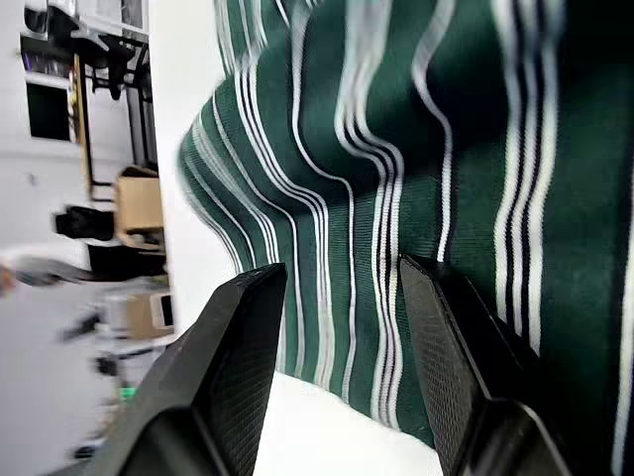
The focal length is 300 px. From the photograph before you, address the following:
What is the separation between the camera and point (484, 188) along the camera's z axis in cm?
7.9

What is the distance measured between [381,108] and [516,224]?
0.047m

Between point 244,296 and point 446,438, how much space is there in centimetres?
5.4

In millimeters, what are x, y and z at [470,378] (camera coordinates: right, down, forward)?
(25, 22, 54)

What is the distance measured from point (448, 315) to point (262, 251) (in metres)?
0.120

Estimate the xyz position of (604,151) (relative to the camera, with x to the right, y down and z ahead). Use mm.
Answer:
(57, -21, 61)

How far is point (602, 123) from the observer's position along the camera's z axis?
0.200ft

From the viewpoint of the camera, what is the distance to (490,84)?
0.068 m

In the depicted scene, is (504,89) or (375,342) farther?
(375,342)

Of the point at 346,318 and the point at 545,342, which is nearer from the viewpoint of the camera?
the point at 545,342

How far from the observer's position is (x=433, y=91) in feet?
0.242

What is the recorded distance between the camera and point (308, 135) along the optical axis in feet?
0.336

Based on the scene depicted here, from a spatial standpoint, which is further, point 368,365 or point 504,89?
point 368,365

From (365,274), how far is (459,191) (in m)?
0.043

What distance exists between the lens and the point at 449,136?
80 millimetres

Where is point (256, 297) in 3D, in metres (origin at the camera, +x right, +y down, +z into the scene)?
(-0.017, 0.010, 0.071)

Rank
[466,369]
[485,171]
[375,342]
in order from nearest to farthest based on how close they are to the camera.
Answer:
[466,369] < [485,171] < [375,342]

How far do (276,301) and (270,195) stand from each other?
6.4 centimetres

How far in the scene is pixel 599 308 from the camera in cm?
6.4

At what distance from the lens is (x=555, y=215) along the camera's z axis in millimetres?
69

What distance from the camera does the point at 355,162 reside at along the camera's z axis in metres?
0.100

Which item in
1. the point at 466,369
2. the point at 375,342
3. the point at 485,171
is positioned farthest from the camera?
the point at 375,342

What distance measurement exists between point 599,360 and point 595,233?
2.8cm
